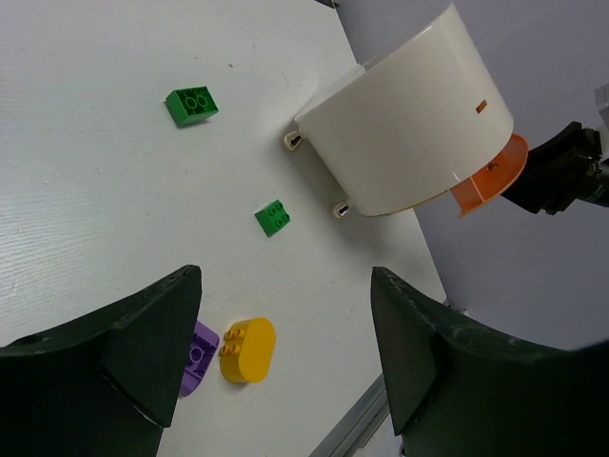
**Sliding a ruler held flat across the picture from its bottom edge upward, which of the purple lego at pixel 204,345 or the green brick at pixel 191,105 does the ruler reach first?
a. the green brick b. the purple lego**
b

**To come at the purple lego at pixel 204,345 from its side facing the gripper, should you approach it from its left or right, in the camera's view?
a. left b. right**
b

